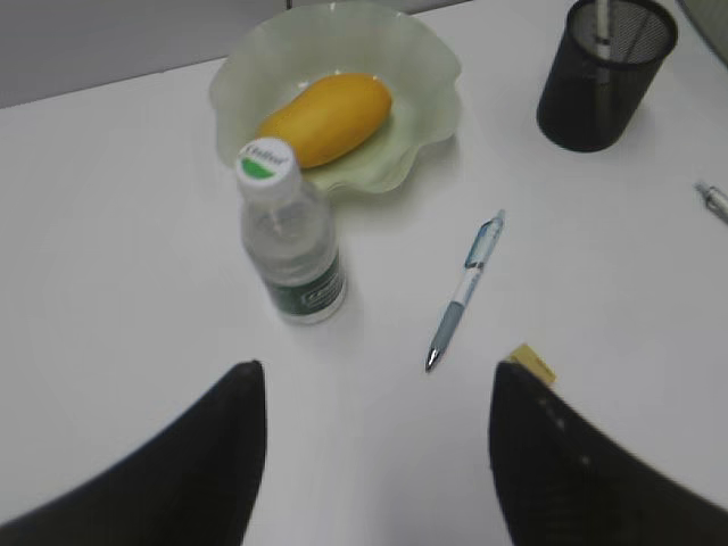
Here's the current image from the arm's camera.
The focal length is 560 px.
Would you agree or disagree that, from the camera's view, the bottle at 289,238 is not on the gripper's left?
disagree

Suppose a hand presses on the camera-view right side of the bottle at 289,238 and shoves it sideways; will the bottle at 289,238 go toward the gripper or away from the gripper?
away from the gripper

